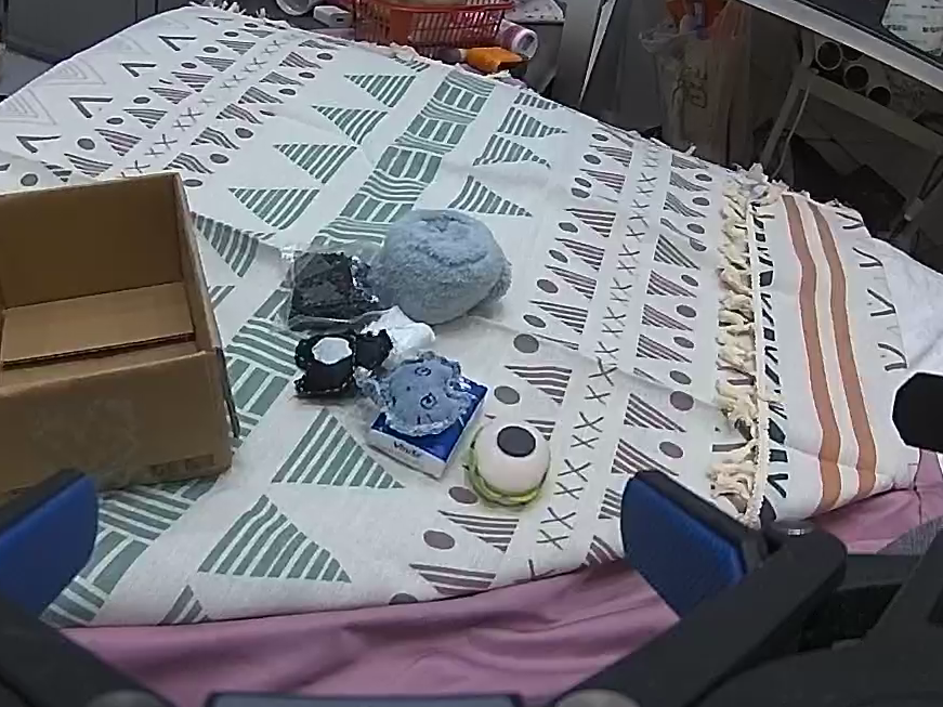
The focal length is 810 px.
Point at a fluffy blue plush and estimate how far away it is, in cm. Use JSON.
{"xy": [440, 263], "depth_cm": 54.6}
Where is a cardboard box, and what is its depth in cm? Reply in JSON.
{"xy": [115, 385], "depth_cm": 39.8}
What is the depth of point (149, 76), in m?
0.839
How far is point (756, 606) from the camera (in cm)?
7.3
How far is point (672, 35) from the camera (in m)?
1.115
